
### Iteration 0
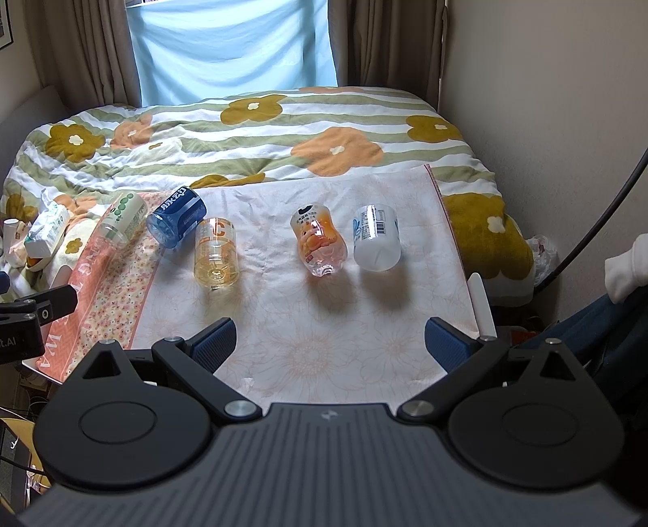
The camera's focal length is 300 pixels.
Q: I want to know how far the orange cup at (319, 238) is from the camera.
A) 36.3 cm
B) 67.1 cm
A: A) 36.3 cm

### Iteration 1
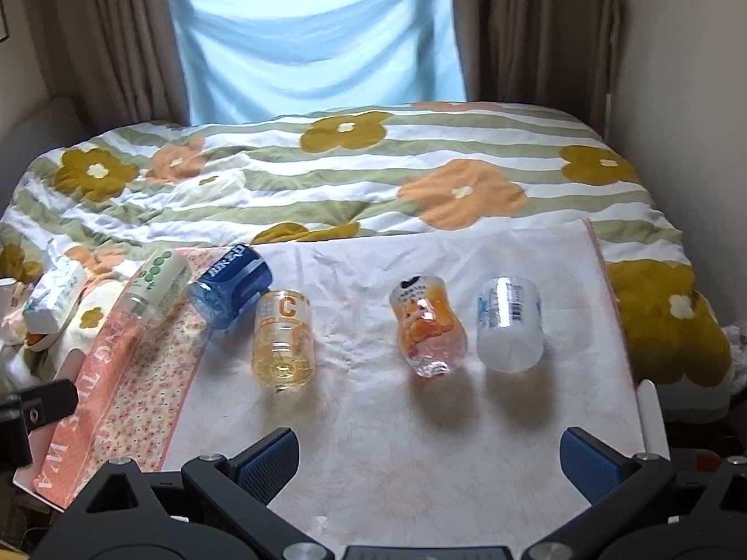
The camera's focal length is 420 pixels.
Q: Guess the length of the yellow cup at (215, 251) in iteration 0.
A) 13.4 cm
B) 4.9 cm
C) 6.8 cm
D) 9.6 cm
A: D) 9.6 cm
